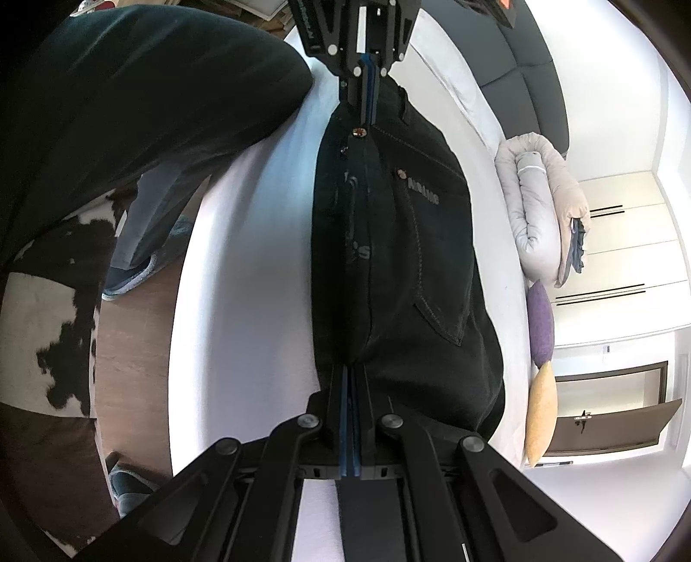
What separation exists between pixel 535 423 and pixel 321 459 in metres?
1.179

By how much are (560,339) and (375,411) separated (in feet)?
11.389

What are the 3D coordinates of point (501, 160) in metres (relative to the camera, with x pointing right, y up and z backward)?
(0.784, 0.699, -1.072)

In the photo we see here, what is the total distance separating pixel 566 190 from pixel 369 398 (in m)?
1.282

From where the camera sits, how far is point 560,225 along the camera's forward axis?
2.829 feet

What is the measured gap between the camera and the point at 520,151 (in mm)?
1003

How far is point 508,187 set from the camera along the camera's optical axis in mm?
1024

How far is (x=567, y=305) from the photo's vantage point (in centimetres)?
233.4

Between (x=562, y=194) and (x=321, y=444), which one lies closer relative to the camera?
(x=321, y=444)

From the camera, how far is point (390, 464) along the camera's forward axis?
62 mm

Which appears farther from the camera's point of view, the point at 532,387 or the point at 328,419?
the point at 532,387

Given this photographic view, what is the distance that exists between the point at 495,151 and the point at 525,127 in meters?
0.619

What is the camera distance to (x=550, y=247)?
0.886 m

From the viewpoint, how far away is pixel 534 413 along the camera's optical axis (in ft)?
2.722

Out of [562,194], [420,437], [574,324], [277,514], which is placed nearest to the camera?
[277,514]

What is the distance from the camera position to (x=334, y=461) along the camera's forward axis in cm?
6.4

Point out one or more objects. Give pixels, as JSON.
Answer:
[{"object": "pants", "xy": [410, 268]}, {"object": "cowhide rug", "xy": [48, 329]}]

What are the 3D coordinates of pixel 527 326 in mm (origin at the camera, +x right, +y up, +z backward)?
(798, -130, -993)
